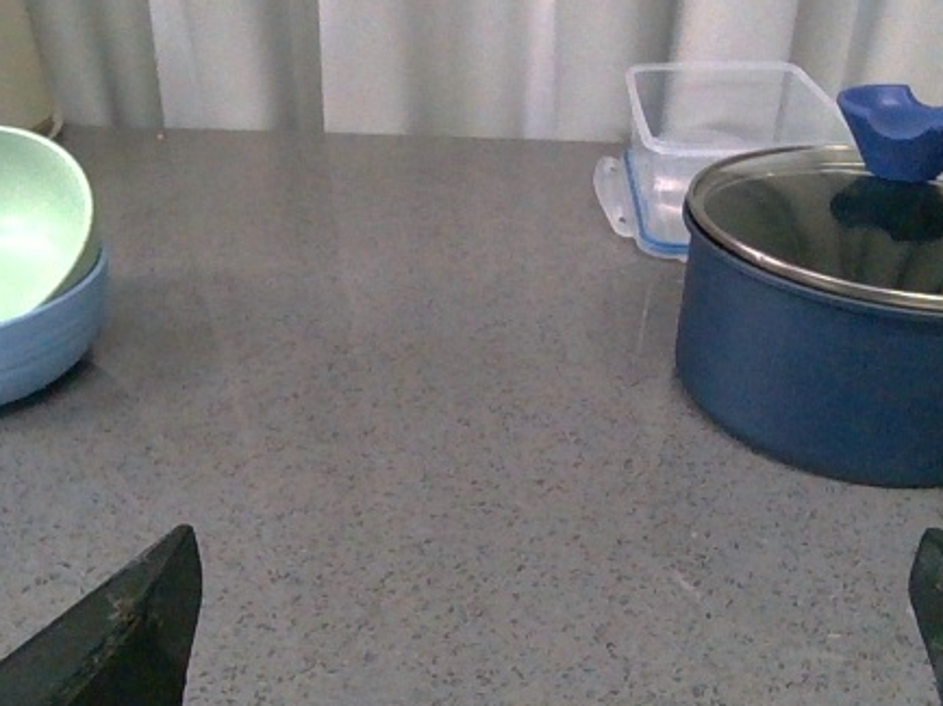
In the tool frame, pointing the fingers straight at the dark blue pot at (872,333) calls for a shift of 14 centimeters right and 8 centimeters down.
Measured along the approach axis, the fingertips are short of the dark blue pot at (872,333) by 20 centimeters.
